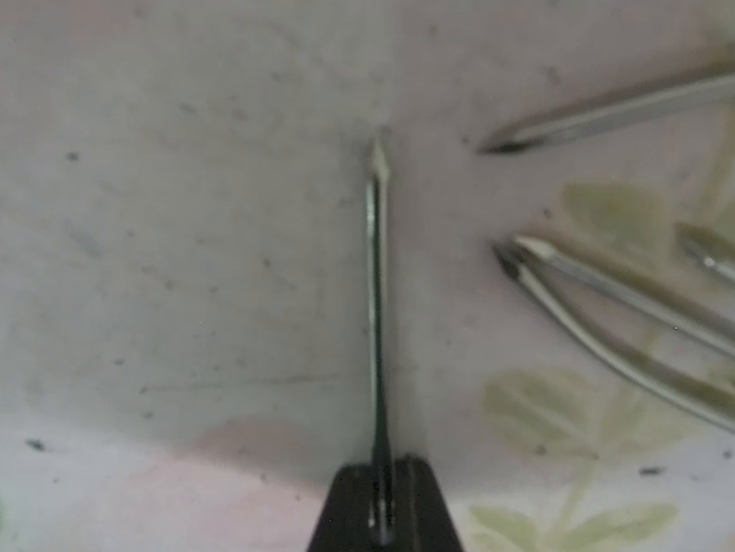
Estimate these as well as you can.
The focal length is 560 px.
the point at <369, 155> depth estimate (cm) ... 6
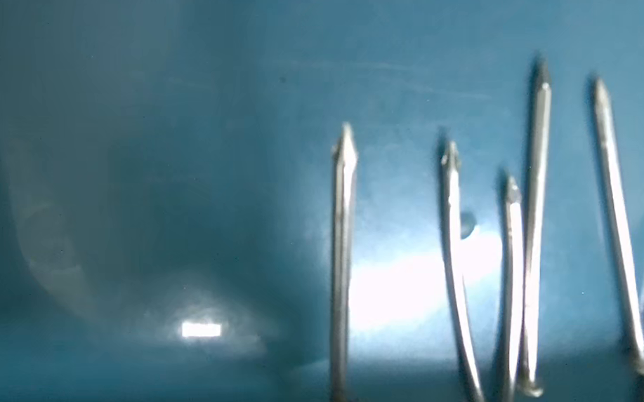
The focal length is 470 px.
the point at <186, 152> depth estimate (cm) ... 8
